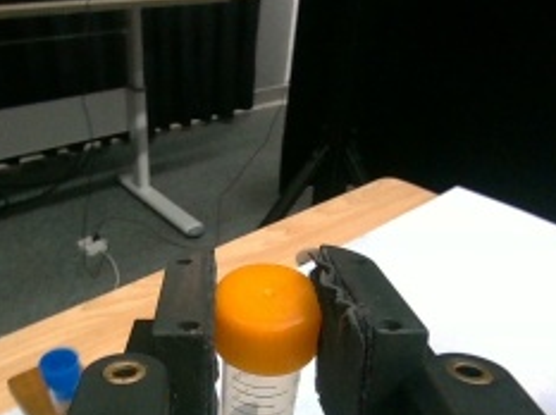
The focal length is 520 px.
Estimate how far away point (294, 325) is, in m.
0.09
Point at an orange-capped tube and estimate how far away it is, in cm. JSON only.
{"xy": [268, 304], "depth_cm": 8.9}
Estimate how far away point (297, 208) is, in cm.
180.8
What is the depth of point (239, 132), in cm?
255.0
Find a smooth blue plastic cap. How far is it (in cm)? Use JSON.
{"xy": [60, 363], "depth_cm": 21.8}
